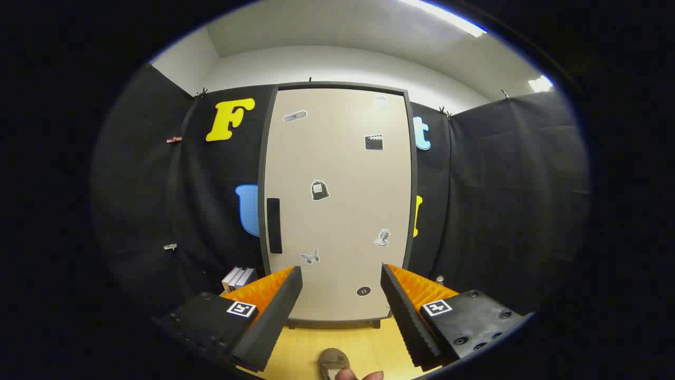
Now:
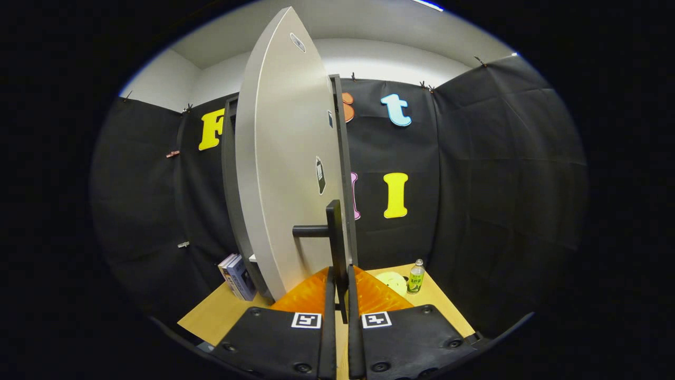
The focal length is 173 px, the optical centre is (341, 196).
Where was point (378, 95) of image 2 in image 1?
hidden
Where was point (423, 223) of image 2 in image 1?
[428, 244]
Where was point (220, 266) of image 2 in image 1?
[225, 282]
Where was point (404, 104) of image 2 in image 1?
[425, 128]
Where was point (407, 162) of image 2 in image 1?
[422, 186]
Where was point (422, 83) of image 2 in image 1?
[441, 109]
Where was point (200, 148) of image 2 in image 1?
[208, 138]
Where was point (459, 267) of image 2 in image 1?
[458, 286]
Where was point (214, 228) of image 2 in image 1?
[209, 233]
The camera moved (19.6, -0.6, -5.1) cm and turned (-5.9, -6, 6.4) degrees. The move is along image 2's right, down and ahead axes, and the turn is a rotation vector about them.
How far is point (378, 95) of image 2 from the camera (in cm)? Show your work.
In image 1: hidden, so can't triangulate
Depth by eye ≈ 91.5 cm
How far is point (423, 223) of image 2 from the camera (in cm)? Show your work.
In image 1: (428, 244)
Lens distortion: too large to triangulate
Depth by eye ≈ 107.6 cm
